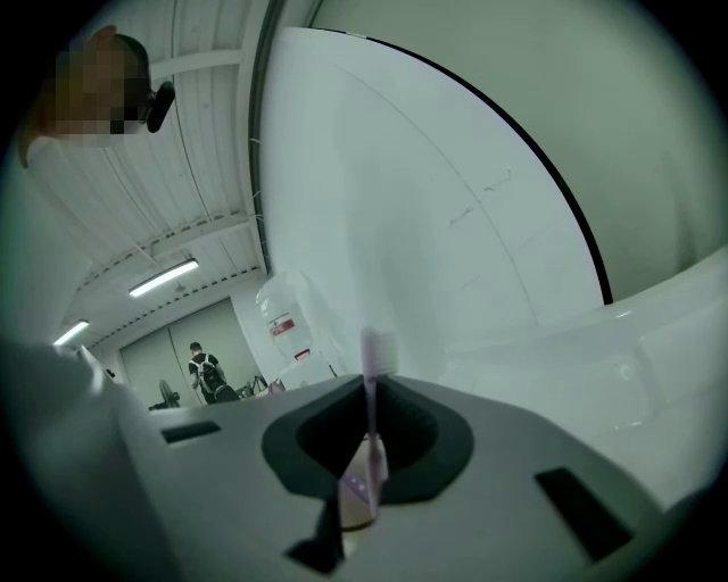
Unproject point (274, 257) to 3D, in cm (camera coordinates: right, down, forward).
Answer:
(-132.0, -44.1, 219.9)

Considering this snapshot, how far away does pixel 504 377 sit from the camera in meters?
0.201

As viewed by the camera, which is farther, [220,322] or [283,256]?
[220,322]

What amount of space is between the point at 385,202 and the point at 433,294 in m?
0.213

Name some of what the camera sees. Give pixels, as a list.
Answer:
- pale pink toothbrush (375, 351)

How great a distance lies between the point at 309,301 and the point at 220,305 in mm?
3555

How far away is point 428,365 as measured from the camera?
1.331ft

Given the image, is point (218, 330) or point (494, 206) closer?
point (494, 206)

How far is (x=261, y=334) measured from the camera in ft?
10.377

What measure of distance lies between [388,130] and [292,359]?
48.10 inches

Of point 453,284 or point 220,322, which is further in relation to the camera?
point 220,322

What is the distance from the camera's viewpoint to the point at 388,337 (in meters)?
0.505

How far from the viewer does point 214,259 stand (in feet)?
8.011

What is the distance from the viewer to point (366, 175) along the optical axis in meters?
0.344

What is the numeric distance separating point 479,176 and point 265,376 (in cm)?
409.3

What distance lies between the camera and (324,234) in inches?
24.77

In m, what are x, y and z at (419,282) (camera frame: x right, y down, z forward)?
(0.102, -0.013, 0.342)

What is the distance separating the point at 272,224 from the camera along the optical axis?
5.197 ft
